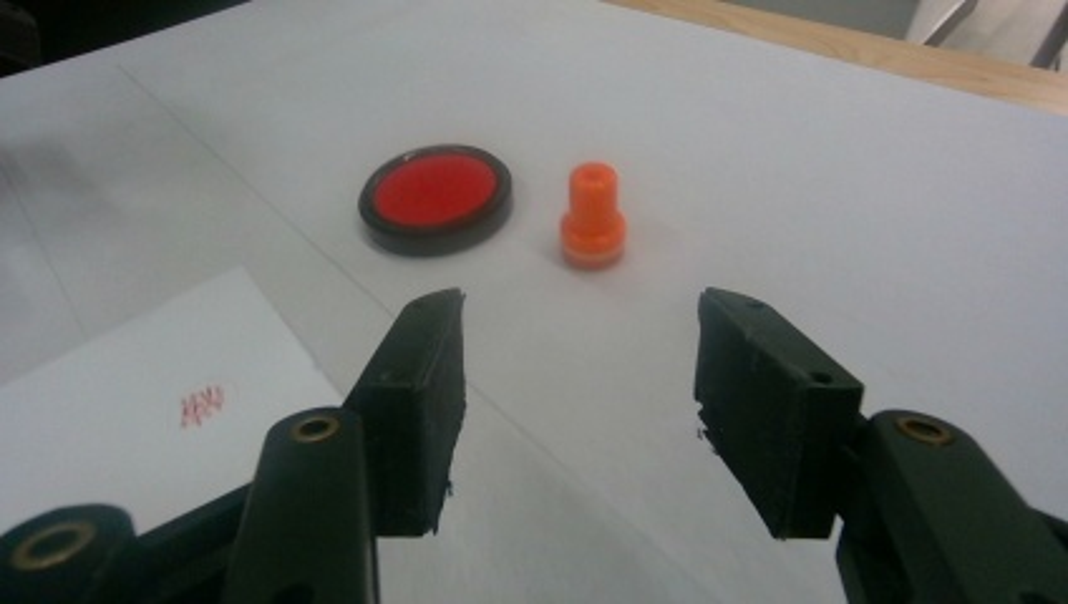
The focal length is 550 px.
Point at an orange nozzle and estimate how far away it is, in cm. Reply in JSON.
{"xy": [590, 225], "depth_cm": 20.8}
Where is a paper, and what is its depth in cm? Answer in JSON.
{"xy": [139, 421], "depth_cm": 18.7}
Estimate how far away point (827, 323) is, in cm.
19.0
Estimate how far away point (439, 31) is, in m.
0.405
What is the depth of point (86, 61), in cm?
42.2
